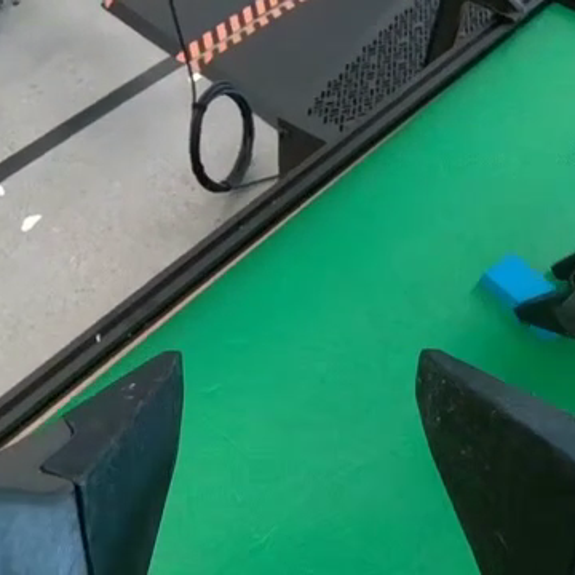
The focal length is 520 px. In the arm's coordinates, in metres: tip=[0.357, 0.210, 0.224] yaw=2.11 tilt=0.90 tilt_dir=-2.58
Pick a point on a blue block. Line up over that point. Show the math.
Blue block: pixel (518, 286)
Spot straight below the gripper: (282, 527)
Offset right in the image ~ 0.164 m
Offset up in the image ~ 0.148 m
Image right, in the arm's axes = (cos(yaw), sin(yaw)) = (cos(2.11), sin(2.11)) = (-0.513, 0.858)
Image up, in the arm's axes = (-sin(yaw), cos(yaw)) = (-0.858, -0.513)
Move = offset right * image right + offset up * image up = 0.164 * (-0.513, 0.858) + 0.148 * (-0.858, -0.513) = (-0.211, 0.065) m
New position = tip + move = (0.357, 0.210) + (-0.211, 0.065) = (0.146, 0.275) m
Distance to move = sqrt((-0.211)**2 + 0.065**2) = 0.221 m
Already lined up (within 0.02 m)? 0.221 >= 0.02, so no
